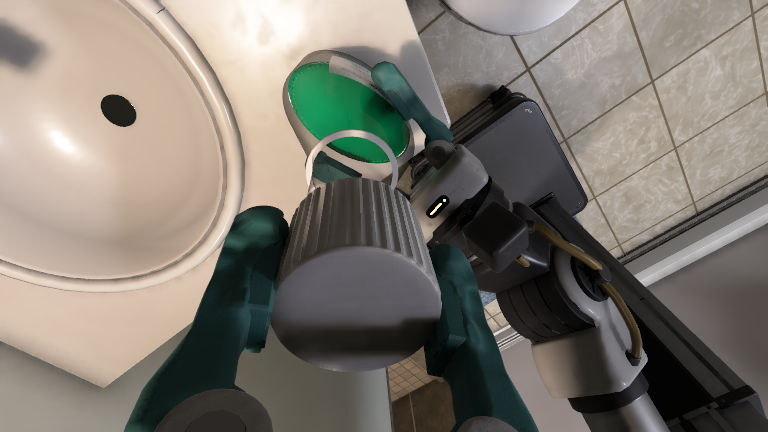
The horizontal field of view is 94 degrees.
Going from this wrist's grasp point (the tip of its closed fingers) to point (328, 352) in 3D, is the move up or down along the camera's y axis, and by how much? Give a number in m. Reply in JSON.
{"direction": "down", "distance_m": 0.025}

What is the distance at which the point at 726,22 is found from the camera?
113.0 centimetres

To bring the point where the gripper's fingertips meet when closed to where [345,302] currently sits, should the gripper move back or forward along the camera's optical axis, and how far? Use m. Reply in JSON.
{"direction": "back", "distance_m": 0.030}

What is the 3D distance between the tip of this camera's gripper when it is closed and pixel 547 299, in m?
0.179

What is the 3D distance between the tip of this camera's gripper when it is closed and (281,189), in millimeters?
277

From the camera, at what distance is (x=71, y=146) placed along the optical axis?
0.453m

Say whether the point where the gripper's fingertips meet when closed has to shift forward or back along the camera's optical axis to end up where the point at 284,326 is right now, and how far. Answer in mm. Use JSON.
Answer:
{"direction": "back", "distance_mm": 27}

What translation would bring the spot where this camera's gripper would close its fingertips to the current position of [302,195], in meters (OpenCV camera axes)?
(-0.077, -0.035, 0.262)

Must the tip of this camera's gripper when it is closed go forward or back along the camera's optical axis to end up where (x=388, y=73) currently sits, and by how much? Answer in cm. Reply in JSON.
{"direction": "forward", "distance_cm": 10.4}

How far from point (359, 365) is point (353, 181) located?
5.6 centimetres

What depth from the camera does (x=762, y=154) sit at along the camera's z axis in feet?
4.549

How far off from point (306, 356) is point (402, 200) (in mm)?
56

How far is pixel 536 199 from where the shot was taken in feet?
3.658

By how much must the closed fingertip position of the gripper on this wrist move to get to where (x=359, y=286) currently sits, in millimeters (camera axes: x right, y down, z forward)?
(4, 4, -32)

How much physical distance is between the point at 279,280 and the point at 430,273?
3.8cm

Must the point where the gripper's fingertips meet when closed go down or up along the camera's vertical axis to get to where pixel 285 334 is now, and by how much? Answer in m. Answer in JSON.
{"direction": "down", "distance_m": 0.019}

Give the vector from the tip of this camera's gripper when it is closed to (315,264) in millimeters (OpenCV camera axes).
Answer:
(-6, -2, -37)

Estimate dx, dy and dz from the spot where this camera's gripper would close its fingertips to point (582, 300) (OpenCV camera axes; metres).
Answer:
(0.142, 0.043, 0.117)

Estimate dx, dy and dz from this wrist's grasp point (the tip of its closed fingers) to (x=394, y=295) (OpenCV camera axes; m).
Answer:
(0.013, 0.007, -0.030)

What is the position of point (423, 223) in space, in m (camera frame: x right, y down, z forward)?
(0.027, 0.005, 0.245)
